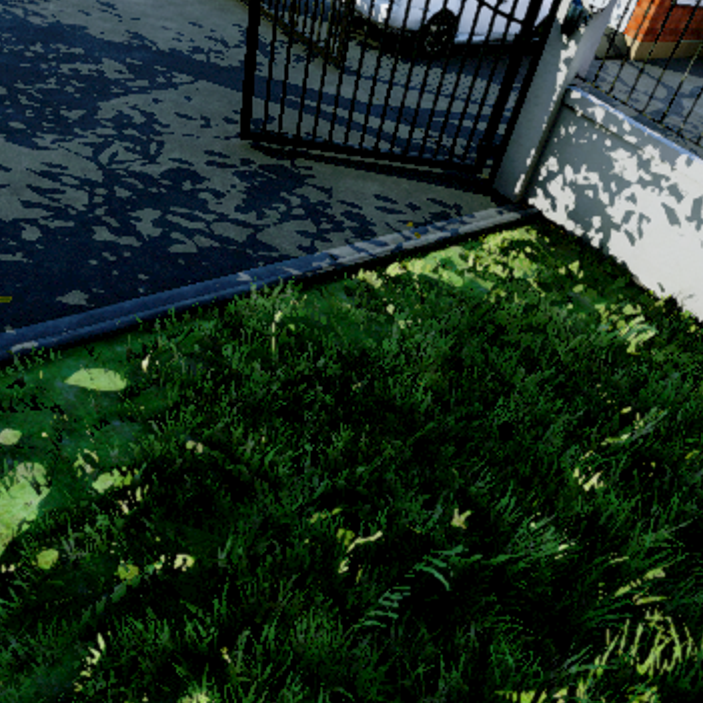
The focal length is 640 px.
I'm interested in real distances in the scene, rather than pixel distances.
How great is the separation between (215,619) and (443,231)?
4426mm

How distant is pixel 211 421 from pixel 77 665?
1488mm

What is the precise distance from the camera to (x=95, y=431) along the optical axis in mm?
3764

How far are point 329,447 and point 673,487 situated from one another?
89.7 inches

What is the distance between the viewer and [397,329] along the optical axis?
16.7 ft

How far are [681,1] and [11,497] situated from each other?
48.7ft

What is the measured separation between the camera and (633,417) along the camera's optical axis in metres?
4.76

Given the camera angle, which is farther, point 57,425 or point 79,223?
point 79,223

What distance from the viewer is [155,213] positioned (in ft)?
18.2

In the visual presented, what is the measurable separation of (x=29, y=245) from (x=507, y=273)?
4.00m

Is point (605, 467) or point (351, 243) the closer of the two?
point (605, 467)

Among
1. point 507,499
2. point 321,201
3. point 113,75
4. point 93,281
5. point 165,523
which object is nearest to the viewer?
point 165,523

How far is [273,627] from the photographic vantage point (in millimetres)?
2816

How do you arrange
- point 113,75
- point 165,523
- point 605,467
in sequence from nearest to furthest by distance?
point 165,523 → point 605,467 → point 113,75

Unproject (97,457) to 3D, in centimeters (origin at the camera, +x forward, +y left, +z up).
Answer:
(358, 138, -60)

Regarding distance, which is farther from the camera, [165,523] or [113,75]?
[113,75]

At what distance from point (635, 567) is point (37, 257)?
4.51 m

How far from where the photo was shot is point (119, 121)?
260 inches

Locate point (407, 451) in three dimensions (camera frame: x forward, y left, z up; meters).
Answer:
(4.00, -0.36, -0.65)

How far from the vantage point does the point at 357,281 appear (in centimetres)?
548

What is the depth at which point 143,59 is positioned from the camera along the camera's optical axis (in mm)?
7835

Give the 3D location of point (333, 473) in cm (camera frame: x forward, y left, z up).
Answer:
(388, 10, -76)

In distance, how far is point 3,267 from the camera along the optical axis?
468 cm
